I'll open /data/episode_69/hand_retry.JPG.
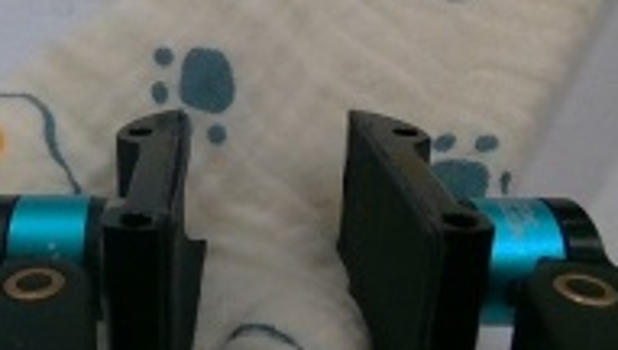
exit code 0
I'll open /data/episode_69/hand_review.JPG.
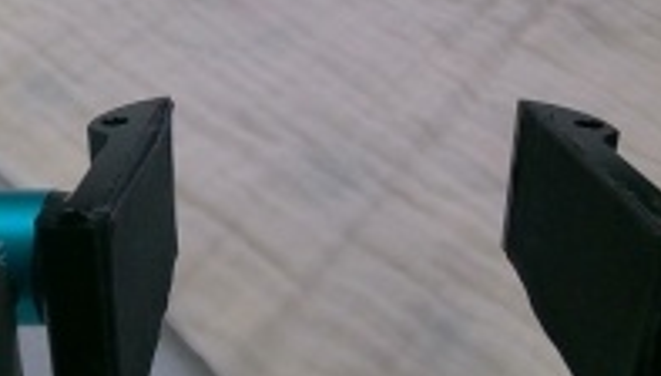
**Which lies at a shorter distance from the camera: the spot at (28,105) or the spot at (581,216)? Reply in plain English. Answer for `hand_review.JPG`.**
The closer one is the spot at (581,216).

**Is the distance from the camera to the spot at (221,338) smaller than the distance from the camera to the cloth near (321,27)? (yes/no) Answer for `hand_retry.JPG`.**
yes

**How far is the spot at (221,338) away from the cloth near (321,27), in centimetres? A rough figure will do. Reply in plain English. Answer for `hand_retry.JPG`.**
approx 6 cm

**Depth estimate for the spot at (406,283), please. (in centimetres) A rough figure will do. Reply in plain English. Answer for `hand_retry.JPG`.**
About 8 cm from the camera.

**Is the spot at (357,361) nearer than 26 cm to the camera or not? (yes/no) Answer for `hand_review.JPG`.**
yes

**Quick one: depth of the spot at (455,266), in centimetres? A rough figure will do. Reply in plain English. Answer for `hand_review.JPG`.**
About 18 cm from the camera.

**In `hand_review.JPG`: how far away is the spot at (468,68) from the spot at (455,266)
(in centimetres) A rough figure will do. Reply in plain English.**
Best guess: 6 cm.

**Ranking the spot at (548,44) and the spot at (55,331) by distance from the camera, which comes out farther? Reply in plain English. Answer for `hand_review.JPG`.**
The spot at (548,44), by depth.

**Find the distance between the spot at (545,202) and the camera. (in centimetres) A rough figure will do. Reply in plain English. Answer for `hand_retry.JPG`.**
About 9 cm.

